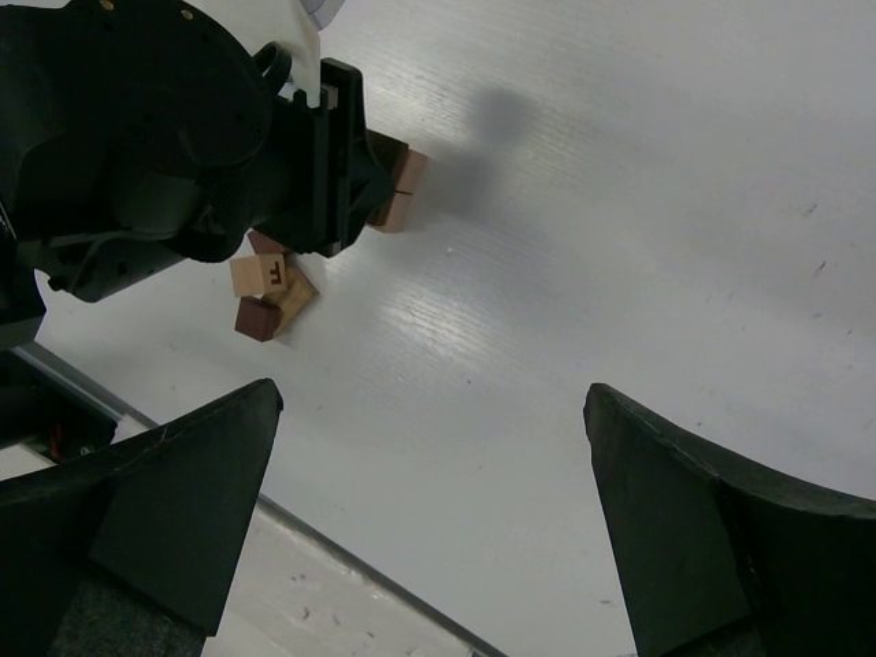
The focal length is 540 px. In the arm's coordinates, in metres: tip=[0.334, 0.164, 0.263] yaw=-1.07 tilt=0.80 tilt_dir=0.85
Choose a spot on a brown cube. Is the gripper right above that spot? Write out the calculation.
Brown cube: at (260, 318)
Spot straight below the gripper: (560, 307)
Error right in the picture: about -0.236 m
Error up in the picture: about -0.015 m
Picture right, in the arm's axes = (cos(yaw), sin(yaw)) = (cos(-1.07), sin(-1.07)) = (0.480, -0.877)
Picture up, in the arm's axes = (-sin(yaw), cos(yaw)) = (0.877, 0.480)
Move = error right * picture right + error up * picture up = -0.236 * (0.480, -0.877) + (-0.015) * (0.877, 0.480) = (-0.126, 0.200) m
Target = tip + move = (0.334, 0.164) + (-0.126, 0.200) = (0.208, 0.364) m
Length of the move = sqrt((-0.126)^2 + 0.200^2) = 0.236 m
Lined up (within 0.02 m)? 0.236 >= 0.02, so no
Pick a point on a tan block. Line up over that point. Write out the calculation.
Tan block: at (299, 294)
Spot straight below the gripper: (560, 307)
Error right in the picture: about -0.208 m
Error up in the picture: about 0.005 m
Picture right, in the arm's axes = (cos(yaw), sin(yaw)) = (cos(-1.07), sin(-1.07)) = (0.480, -0.877)
Picture up, in the arm's axes = (-sin(yaw), cos(yaw)) = (0.877, 0.480)
Move = error right * picture right + error up * picture up = -0.208 * (0.480, -0.877) + 0.005 * (0.877, 0.480) = (-0.095, 0.185) m
Target = tip + move = (0.334, 0.164) + (-0.095, 0.185) = (0.239, 0.349) m
Length of the move = sqrt((-0.095)^2 + 0.185^2) = 0.208 m
Already lined up (within 0.02 m)? 0.208 >= 0.02, so no
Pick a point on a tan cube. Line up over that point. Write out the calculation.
Tan cube: at (256, 274)
Spot straight below the gripper: (560, 307)
Error right in the picture: about -0.224 m
Error up in the picture: about 0.021 m
Picture right, in the arm's axes = (cos(yaw), sin(yaw)) = (cos(-1.07), sin(-1.07)) = (0.480, -0.877)
Picture up, in the arm's axes = (-sin(yaw), cos(yaw)) = (0.877, 0.480)
Move = error right * picture right + error up * picture up = -0.224 * (0.480, -0.877) + 0.021 * (0.877, 0.480) = (-0.089, 0.207) m
Target = tip + move = (0.334, 0.164) + (-0.089, 0.207) = (0.245, 0.371) m
Length of the move = sqrt((-0.089)^2 + 0.207^2) = 0.225 m
Already lined up (within 0.02 m)? 0.225 >= 0.02, so no
